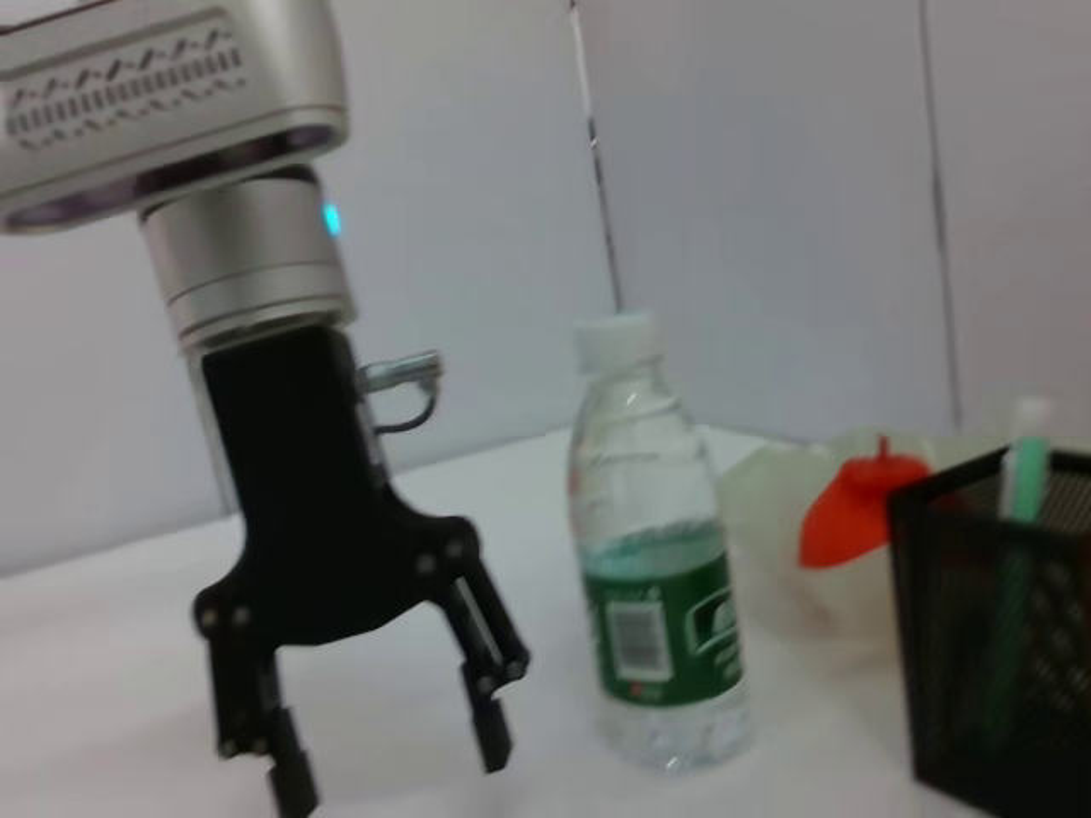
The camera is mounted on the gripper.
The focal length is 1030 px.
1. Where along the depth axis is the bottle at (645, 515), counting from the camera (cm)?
38.1cm
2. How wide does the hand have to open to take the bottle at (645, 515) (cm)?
5.6cm
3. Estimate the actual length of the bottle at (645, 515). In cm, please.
17.5cm
